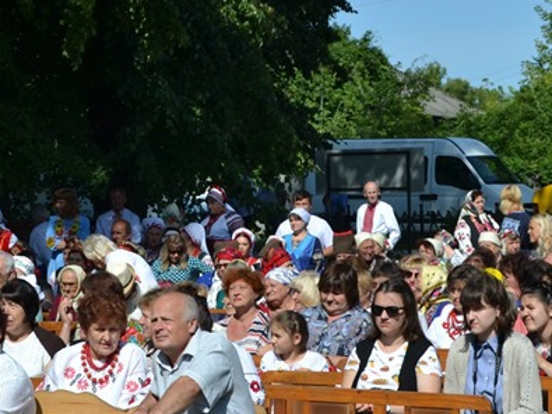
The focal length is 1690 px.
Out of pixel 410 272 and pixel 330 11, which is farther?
pixel 330 11

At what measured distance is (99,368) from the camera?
8.50m

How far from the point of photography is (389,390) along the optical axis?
8.20 m

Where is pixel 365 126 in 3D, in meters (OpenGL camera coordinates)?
(2.65, 2.38, -50.48)

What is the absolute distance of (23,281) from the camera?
927 centimetres

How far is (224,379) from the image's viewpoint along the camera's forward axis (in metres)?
7.53

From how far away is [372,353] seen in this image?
8.75 meters

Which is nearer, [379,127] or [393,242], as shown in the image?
[393,242]

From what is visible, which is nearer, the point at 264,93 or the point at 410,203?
the point at 264,93

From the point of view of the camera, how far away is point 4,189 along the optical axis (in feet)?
63.2

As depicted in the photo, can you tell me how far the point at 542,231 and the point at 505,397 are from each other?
19.0 feet

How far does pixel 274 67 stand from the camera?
95.3ft

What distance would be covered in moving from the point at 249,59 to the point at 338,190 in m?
10.3

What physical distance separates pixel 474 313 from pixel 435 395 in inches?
22.3

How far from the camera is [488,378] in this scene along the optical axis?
8418 mm

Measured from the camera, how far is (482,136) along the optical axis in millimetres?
54451

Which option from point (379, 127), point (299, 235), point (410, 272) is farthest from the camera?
point (379, 127)

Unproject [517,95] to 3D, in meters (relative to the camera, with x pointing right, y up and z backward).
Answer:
(7.73, 3.55, -54.76)

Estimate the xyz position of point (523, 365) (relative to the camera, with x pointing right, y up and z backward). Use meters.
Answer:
(1.21, -0.78, -8.36)

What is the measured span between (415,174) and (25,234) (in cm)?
1365

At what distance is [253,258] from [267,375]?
840 centimetres

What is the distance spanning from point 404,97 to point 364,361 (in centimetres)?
4667

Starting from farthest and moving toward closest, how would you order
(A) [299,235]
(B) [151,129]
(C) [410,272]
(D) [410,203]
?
(D) [410,203]
(B) [151,129]
(A) [299,235]
(C) [410,272]
